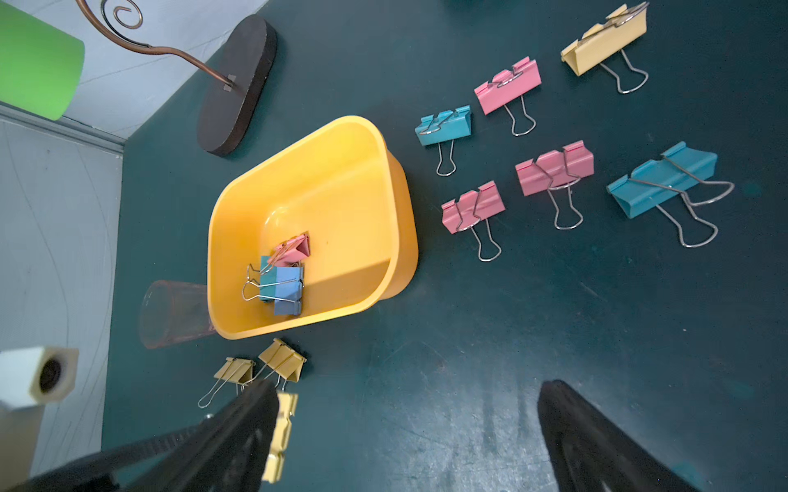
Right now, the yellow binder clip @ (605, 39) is 0.283 meters from the gripper tips.
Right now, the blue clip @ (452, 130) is 0.230 meters from the gripper tips.
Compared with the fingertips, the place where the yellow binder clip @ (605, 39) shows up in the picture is higher.
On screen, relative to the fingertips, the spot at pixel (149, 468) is lower.
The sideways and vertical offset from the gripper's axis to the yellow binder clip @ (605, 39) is 0.159 meters to the right and 0.123 meters up.
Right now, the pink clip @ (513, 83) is 0.252 meters from the gripper tips.
